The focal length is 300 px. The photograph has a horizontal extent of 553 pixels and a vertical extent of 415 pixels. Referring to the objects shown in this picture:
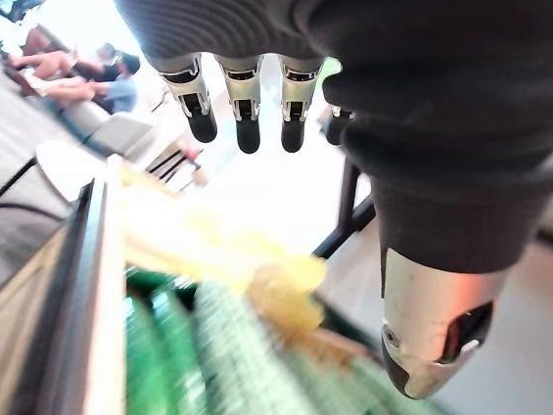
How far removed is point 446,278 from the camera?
72mm

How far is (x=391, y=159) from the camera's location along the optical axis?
0.205 ft

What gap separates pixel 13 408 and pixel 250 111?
183mm

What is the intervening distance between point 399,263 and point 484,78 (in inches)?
1.88

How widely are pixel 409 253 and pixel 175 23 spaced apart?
0.081 m

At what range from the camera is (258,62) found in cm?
13.9

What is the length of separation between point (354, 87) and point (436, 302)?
5.8 centimetres

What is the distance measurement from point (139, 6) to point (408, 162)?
70 mm

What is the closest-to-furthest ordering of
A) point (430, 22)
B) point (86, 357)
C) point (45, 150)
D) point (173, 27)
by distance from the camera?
point (430, 22), point (173, 27), point (86, 357), point (45, 150)

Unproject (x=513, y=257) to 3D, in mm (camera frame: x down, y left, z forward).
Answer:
(12, -54, 67)

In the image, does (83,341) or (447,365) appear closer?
(447,365)

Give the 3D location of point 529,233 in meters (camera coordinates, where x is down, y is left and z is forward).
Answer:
(0.006, -0.056, 0.065)

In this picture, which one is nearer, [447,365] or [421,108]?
[421,108]

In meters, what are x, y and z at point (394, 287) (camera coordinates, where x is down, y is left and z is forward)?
(0.023, -0.034, 0.085)

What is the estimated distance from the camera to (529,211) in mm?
60

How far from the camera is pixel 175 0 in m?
0.067

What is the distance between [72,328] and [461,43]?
0.173 m

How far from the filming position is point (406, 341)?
3.54 inches

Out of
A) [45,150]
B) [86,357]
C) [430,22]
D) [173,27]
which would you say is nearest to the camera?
[430,22]

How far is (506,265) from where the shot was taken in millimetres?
68

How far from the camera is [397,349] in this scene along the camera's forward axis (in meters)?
0.094

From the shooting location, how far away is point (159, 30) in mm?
77

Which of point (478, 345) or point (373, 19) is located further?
point (478, 345)
